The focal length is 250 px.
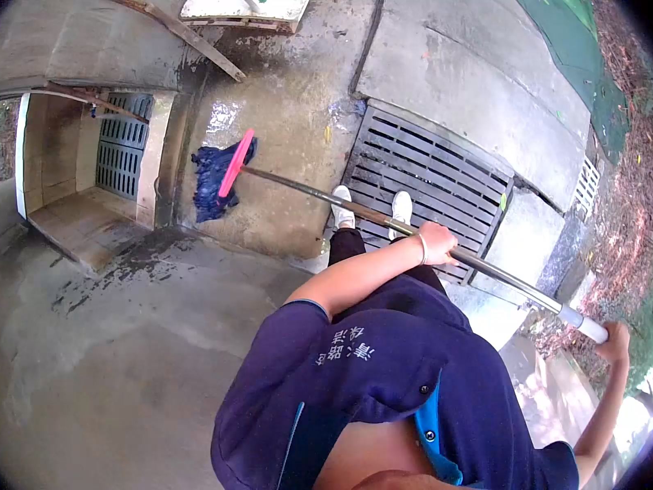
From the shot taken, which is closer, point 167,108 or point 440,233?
point 440,233

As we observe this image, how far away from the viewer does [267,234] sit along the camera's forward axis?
131.9 cm

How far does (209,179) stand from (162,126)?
0.386 m

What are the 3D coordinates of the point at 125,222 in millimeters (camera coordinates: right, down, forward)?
(-1111, -124, 1065)

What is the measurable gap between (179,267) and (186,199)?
0.470 metres

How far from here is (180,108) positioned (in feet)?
3.084

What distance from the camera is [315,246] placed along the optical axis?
53.81 inches

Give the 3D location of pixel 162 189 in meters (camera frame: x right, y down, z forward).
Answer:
(-0.847, -0.293, 1.088)

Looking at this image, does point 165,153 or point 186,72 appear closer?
point 186,72

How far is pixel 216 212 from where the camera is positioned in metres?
1.271

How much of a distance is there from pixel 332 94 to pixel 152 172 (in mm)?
948

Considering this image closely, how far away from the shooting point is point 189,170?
118.5 cm

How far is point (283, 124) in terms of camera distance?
1108 mm

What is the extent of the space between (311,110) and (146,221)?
102.0cm

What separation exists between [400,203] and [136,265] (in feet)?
4.080

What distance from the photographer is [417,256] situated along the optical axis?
0.439 metres

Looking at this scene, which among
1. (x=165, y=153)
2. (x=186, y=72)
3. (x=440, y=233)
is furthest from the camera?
(x=165, y=153)

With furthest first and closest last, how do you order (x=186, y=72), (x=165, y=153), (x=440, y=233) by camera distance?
1. (x=165, y=153)
2. (x=186, y=72)
3. (x=440, y=233)

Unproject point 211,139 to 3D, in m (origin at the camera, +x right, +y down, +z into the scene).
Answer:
(-0.602, -0.557, 1.145)

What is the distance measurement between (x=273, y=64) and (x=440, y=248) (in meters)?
1.138

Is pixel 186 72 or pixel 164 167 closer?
pixel 186 72

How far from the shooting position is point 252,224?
1.305 metres

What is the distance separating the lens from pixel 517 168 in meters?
1.053
